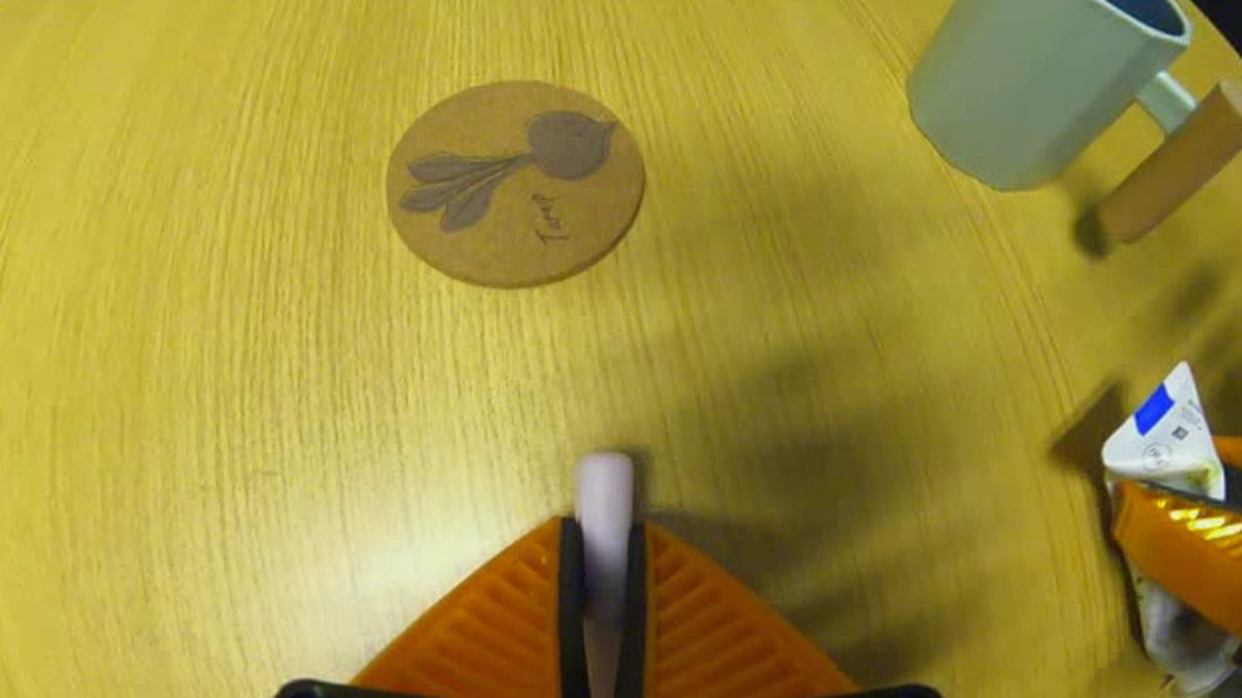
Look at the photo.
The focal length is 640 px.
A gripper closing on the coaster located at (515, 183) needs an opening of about 8.9 cm.
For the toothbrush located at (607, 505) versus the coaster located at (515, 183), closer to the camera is the toothbrush.
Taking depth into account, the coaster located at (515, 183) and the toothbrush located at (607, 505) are 12.2 cm apart.
